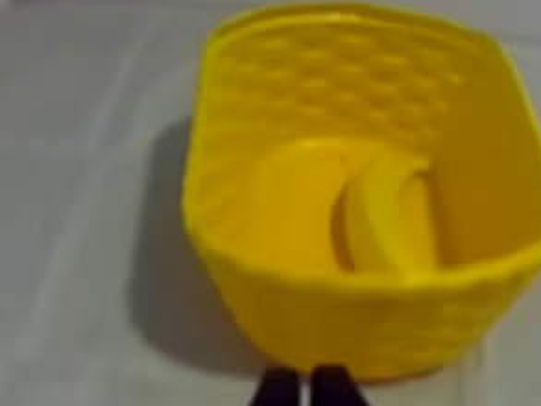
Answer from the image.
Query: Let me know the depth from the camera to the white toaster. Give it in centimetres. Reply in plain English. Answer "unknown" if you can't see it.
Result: unknown
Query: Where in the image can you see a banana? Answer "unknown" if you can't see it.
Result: (392, 220)
